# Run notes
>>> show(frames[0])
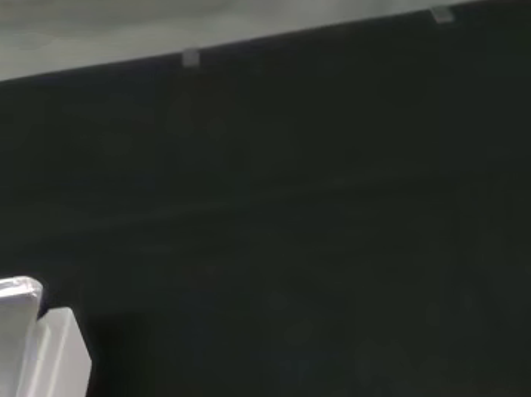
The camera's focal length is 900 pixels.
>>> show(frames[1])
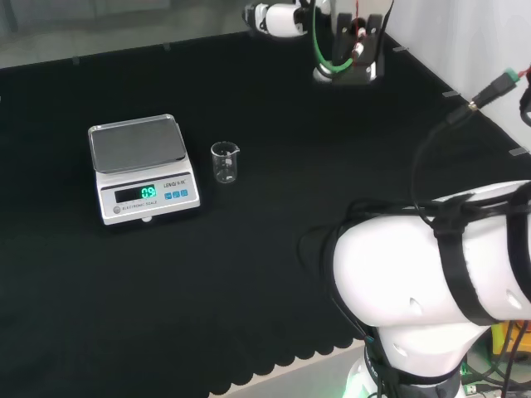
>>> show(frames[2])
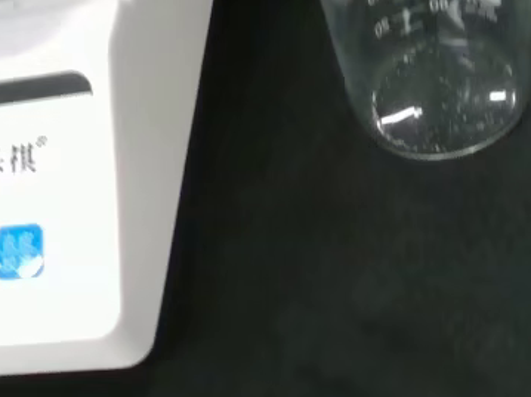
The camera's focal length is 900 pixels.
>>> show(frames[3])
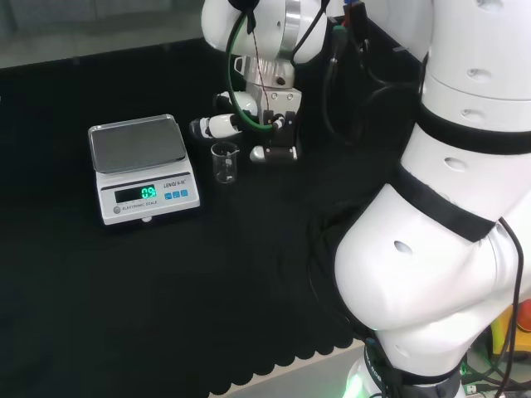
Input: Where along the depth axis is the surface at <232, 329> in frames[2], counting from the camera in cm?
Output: 23.1 centimeters
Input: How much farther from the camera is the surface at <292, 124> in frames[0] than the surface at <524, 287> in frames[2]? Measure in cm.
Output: 59.3 centimeters
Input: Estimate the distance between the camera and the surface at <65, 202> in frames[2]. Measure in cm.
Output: 22.0 centimeters
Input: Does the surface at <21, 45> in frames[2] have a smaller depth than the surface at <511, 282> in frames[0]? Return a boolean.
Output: True
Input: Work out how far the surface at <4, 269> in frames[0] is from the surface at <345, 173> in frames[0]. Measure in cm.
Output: 27.6 centimeters
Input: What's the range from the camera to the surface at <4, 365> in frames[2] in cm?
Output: 22.2 centimeters
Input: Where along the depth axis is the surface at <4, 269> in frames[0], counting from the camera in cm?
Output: 68.2 centimeters
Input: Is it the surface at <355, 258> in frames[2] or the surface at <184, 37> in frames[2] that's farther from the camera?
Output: The surface at <184, 37> in frames[2]
